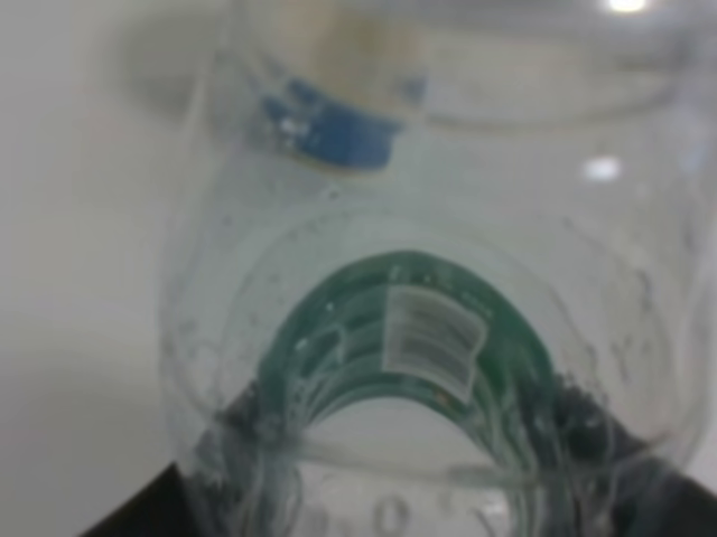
the spot at pixel x=156, y=389 camera depth (centimeters): 18.8
the spot at pixel x=128, y=356 compared to the spot at pixel x=117, y=65, nearer: spot at pixel x=128, y=356
the spot at pixel x=147, y=402 depth estimate (centimeters): 18.5
measured depth of the spot at pixel x=143, y=412 (centimeters): 18.3
estimated depth of the spot at pixel x=80, y=472 (centimeters): 17.2
viewer distance to the spot at pixel x=19, y=237 (centimeters): 21.2
